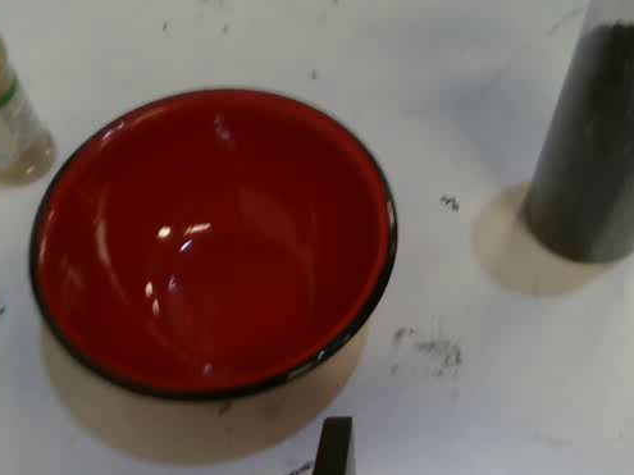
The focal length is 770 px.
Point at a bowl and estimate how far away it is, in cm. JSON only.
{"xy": [211, 247], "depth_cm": 39.5}
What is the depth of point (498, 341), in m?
0.376
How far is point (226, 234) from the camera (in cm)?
39.8
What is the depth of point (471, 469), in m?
0.347
